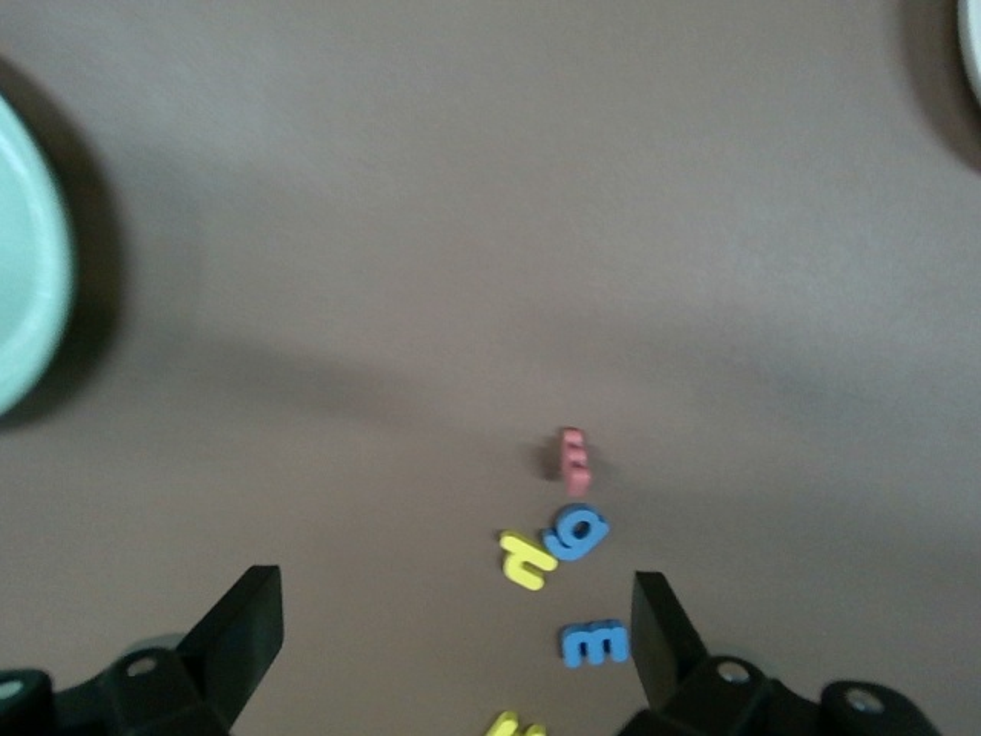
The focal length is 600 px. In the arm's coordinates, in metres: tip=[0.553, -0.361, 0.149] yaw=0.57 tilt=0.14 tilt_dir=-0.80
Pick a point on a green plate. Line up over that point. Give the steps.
Green plate: at (36, 249)
Going straight down, the gripper lands at: (467, 428)
Gap right in the image ≈ -0.202 m
Gap up in the image ≈ 0.098 m
Image right, in the arm's axes = (cos(yaw), sin(yaw)) = (cos(0.57), sin(0.57)) = (0.842, 0.540)
Image up, in the arm's axes = (-sin(yaw), cos(yaw)) = (-0.540, 0.842)
Move = gap right * image right + gap up * image up = -0.202 * (0.842, 0.540) + 0.098 * (-0.540, 0.842) = (-0.223, -0.027) m
New position = tip + move = (0.553, -0.361) + (-0.223, -0.027) = (0.330, -0.388) m
Length of the move = sqrt((-0.223)^2 + (-0.027)^2) = 0.225 m
Already lined up (within 0.02 m)? 0.225 >= 0.02, so no
